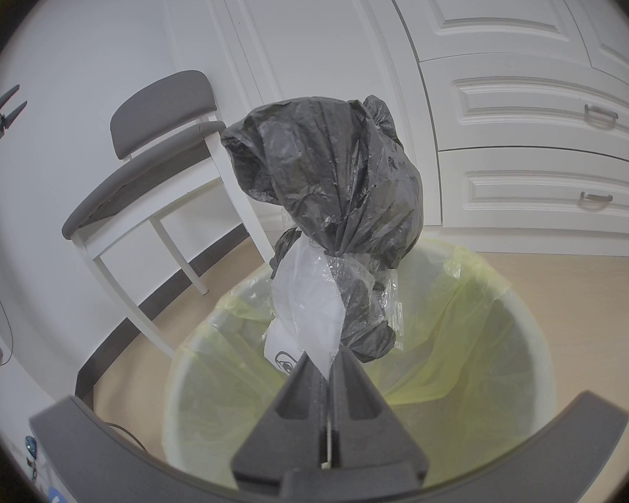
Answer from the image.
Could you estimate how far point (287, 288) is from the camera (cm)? Its depth is about 9.0 centimetres.
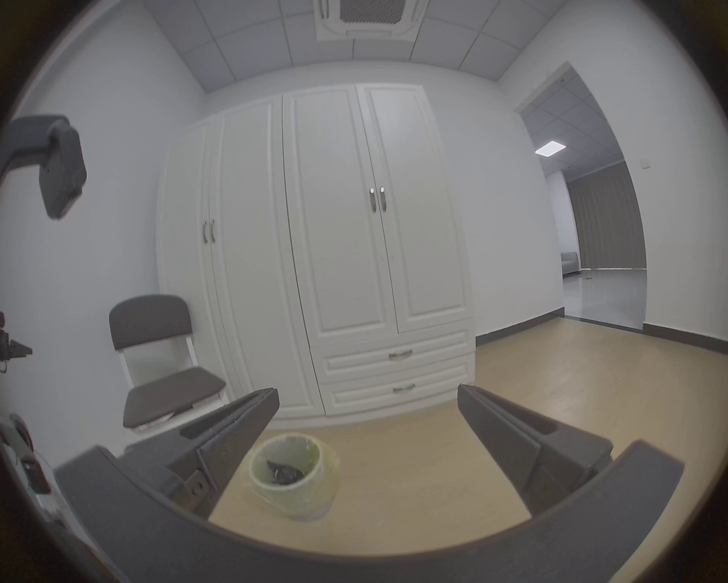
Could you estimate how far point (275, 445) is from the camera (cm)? Its depth is about 51.0 centimetres.
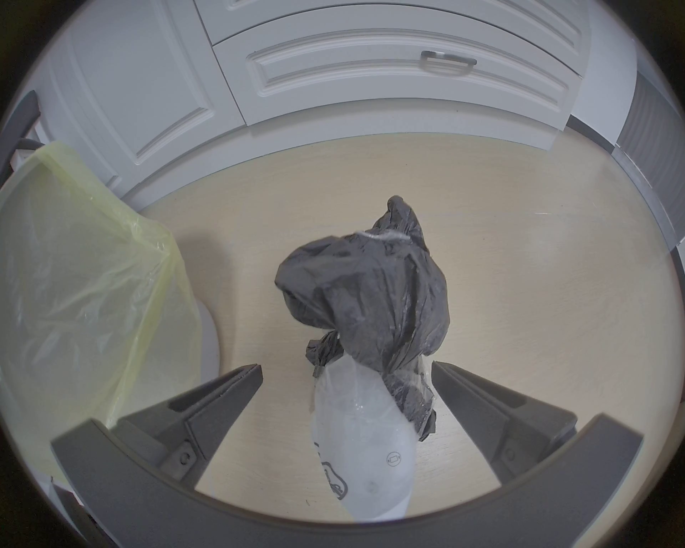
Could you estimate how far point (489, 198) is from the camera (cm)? Its depth is about 22.4 centimetres.
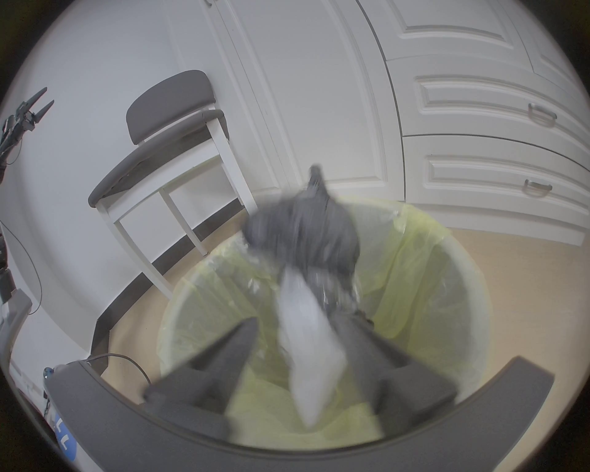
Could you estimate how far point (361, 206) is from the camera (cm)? Its depth is about 15.3 centimetres.
